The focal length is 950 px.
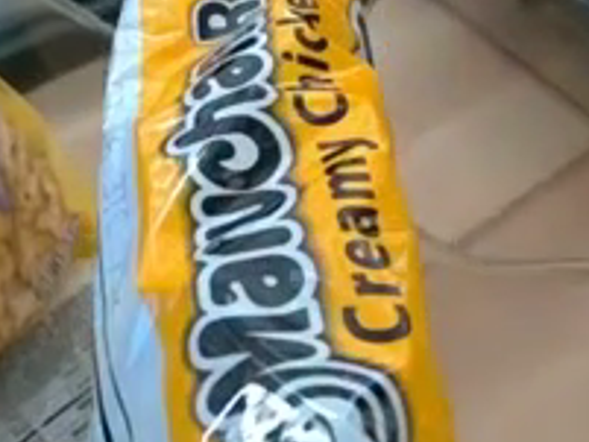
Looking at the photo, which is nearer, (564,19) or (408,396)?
(408,396)

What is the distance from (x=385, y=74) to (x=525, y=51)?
0.051m

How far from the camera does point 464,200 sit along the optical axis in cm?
32.0

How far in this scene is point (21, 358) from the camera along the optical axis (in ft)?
0.718

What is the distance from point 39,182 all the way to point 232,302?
0.163 meters

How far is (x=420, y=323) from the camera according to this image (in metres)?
0.076

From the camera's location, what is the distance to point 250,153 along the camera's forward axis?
0.088m

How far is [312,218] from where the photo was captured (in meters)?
0.082

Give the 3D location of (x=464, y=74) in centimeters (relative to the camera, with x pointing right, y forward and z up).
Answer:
(5.8, 35.7, 5.0)

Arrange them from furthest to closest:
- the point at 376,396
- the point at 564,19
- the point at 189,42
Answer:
the point at 564,19
the point at 189,42
the point at 376,396

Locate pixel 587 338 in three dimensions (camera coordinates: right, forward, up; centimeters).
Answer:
(8.4, 29.1, -3.5)

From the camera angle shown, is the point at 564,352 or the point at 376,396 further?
the point at 564,352

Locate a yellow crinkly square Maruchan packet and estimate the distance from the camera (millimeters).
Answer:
[288, 291], 76 millimeters

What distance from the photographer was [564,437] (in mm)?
270

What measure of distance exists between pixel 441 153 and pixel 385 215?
253 mm

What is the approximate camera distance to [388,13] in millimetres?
375

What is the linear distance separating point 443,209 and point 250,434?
10.00 inches

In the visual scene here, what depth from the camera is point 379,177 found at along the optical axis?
0.087 meters
